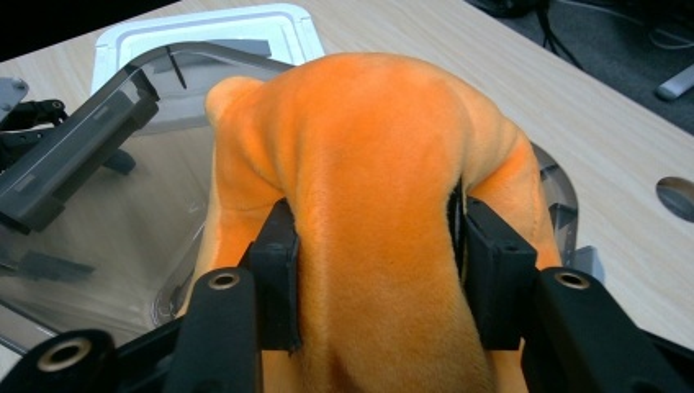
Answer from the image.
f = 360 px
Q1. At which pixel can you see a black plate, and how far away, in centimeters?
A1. I can't answer that: there isn't a black plate in the photo.

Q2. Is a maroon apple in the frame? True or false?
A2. false

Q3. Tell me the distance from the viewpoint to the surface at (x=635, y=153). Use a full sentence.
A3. Seen from the camera, the surface at (x=635, y=153) lies at a depth of 34.1 cm.

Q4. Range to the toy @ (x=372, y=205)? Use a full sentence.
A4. The toy @ (x=372, y=205) appears at a camera distance of 8.1 cm.

